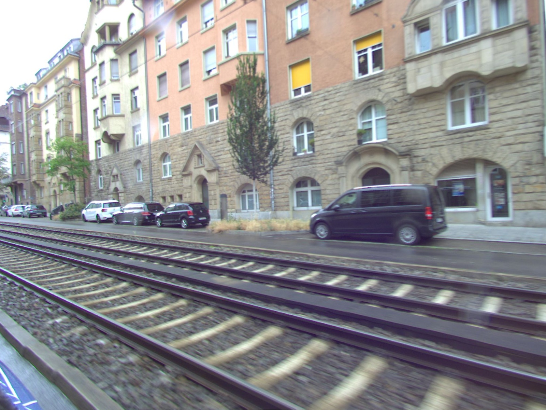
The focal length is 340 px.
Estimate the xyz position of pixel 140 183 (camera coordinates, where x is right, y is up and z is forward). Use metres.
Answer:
(-11.99, 1.87, 30.78)

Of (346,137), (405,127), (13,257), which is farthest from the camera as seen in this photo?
(346,137)

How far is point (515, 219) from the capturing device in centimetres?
1288

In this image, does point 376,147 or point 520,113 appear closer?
point 520,113

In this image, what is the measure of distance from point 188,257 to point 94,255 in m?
2.73

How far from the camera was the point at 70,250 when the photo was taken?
1083 centimetres

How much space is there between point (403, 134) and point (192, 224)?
11.7 meters

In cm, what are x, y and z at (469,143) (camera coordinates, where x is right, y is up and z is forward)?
(789, 240, 1368)

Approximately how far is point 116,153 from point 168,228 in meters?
18.0

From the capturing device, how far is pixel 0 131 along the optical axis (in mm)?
71723

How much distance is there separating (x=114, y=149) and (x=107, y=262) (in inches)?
1146

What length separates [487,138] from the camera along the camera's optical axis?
43.7 feet

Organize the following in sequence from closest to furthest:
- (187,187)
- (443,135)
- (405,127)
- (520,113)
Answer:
1. (520,113)
2. (443,135)
3. (405,127)
4. (187,187)

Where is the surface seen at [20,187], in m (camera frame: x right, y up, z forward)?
(-41.79, 2.91, 56.23)

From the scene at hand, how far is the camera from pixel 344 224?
12194 mm

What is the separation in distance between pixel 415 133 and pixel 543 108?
174 inches

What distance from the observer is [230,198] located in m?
23.0

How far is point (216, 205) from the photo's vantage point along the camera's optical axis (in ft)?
77.9

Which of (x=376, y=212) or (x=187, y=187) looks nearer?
(x=376, y=212)

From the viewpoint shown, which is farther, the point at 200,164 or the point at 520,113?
the point at 200,164

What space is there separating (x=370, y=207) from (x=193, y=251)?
598 cm

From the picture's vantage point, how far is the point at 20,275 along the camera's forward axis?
7.72 meters

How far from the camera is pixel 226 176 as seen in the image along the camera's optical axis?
916 inches
